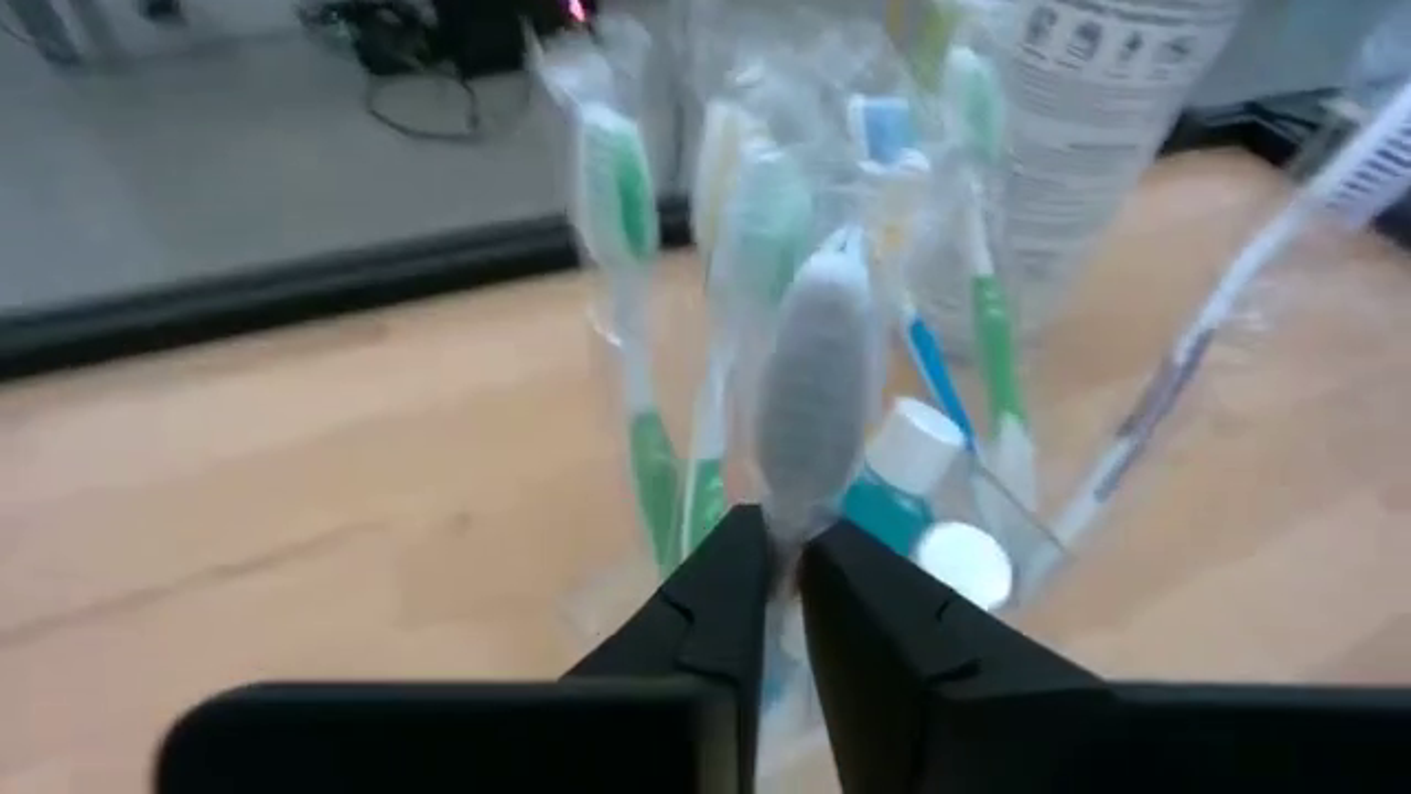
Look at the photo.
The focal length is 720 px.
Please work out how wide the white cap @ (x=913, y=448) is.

2.1 cm

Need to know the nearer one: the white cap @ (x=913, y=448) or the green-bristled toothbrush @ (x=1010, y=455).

The white cap

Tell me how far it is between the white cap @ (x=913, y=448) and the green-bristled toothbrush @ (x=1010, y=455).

6.3 cm

